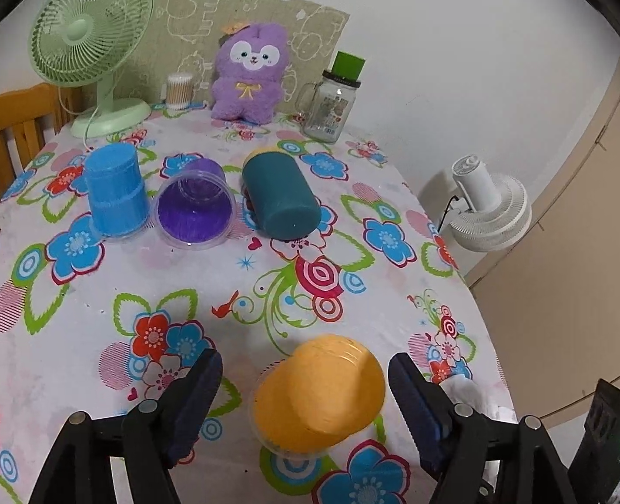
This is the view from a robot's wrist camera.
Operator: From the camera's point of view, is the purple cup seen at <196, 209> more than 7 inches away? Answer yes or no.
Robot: yes
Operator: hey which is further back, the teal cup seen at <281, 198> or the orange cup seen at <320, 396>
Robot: the teal cup
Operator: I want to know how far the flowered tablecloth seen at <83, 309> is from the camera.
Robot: approx. 6.4 inches
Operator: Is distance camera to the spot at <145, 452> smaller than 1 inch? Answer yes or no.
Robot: no
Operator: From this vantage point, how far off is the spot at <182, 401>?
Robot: approx. 2.7 inches
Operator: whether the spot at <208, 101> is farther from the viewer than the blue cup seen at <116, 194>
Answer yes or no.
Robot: yes
